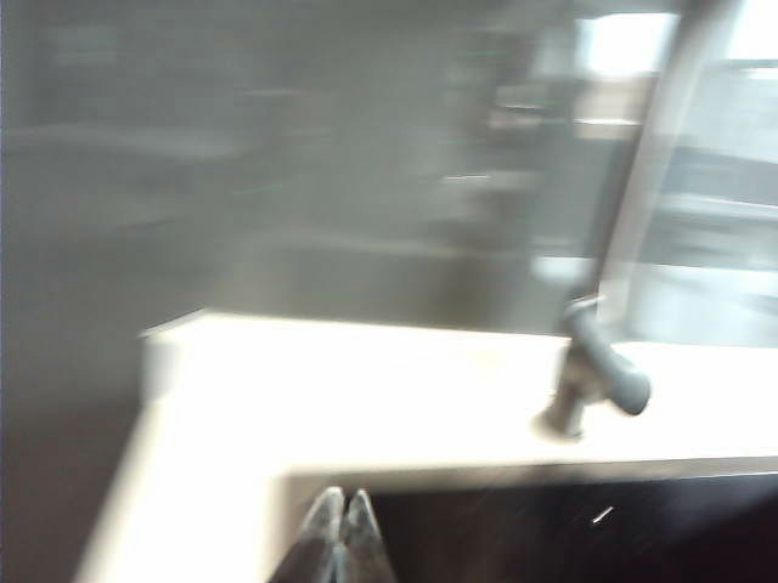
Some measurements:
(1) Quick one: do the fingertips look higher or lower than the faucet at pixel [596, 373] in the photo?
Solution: lower
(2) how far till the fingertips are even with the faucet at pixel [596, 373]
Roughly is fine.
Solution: 27 cm
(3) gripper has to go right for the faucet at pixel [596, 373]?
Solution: yes
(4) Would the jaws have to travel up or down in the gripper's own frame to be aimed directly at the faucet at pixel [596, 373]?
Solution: down
